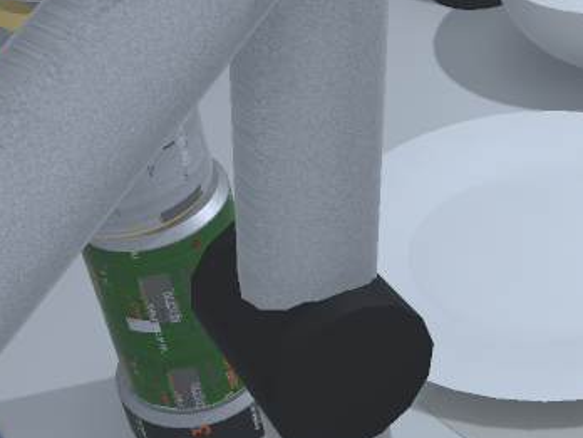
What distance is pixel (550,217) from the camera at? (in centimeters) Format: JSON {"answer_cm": 67}
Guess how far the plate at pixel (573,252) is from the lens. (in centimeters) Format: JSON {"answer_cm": 65}
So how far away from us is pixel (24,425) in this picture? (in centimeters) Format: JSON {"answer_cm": 61}
